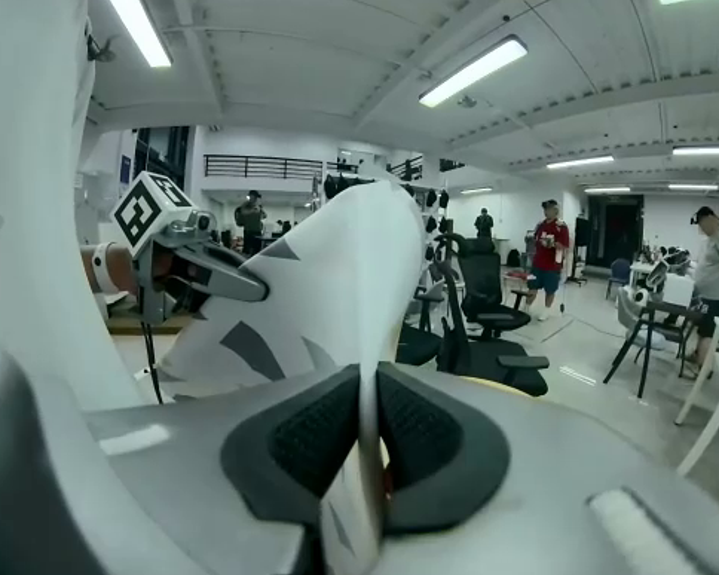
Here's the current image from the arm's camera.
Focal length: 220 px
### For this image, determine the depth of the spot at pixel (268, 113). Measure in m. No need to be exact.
2.33 m

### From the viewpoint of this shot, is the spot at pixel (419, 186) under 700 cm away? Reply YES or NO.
YES

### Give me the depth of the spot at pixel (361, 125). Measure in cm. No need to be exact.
257 cm

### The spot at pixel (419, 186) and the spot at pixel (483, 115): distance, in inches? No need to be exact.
52 in

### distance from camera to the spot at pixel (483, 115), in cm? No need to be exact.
218 cm

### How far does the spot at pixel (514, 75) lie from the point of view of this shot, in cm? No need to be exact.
130 cm

